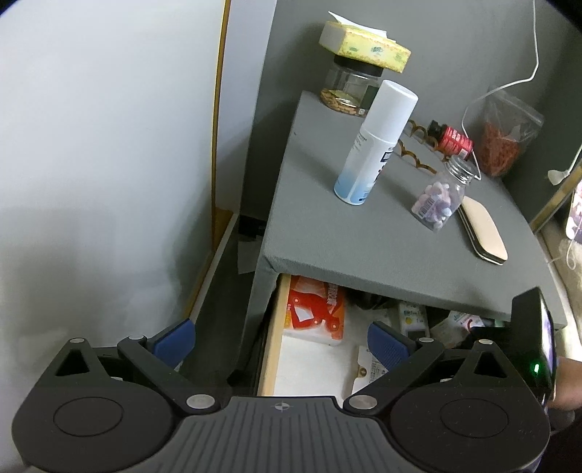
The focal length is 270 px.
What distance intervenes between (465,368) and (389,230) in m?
0.193

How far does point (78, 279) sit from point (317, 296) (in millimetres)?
247

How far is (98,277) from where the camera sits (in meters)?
0.194

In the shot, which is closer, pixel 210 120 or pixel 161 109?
pixel 161 109

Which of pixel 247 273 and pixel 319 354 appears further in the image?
pixel 247 273

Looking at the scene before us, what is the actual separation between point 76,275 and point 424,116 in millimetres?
608

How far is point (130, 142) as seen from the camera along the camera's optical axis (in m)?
0.188

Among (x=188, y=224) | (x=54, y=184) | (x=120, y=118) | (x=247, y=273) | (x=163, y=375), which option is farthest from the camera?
(x=247, y=273)

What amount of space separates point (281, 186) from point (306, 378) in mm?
202

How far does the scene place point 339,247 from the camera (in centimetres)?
21.8

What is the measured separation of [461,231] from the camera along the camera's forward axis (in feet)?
0.909

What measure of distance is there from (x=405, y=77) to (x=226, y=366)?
0.712 meters

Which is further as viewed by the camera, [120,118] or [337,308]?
[337,308]

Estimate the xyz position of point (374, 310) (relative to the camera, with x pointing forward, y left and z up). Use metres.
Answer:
(0.347, -0.129, -0.064)

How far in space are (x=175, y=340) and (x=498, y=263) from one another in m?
0.346

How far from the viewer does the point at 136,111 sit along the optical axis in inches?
7.02

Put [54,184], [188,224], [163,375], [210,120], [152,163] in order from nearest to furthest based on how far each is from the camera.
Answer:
[163,375], [54,184], [152,163], [210,120], [188,224]

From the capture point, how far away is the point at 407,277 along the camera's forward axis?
21.5 cm

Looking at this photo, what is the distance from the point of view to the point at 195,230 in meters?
0.447

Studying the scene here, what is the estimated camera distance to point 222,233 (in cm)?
67.6

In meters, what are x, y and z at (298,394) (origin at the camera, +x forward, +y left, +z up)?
(0.273, -0.024, -0.142)

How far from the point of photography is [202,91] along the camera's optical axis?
11.19 inches

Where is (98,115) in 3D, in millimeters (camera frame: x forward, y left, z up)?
(136, 117, 96)
